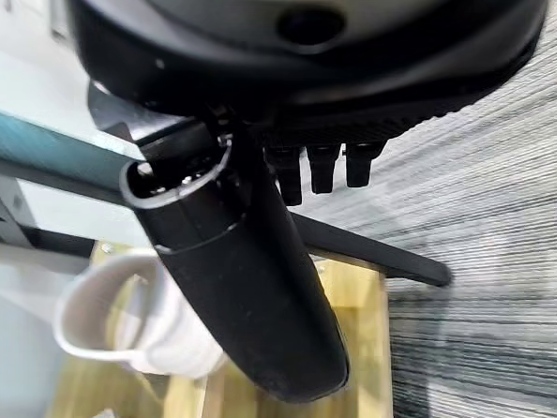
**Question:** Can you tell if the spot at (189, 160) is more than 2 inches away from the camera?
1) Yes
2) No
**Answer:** 1

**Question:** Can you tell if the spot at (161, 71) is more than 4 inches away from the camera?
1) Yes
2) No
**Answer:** 2

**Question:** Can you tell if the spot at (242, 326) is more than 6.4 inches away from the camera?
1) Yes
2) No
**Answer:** 2

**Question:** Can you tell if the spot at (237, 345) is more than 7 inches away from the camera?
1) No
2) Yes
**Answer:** 1

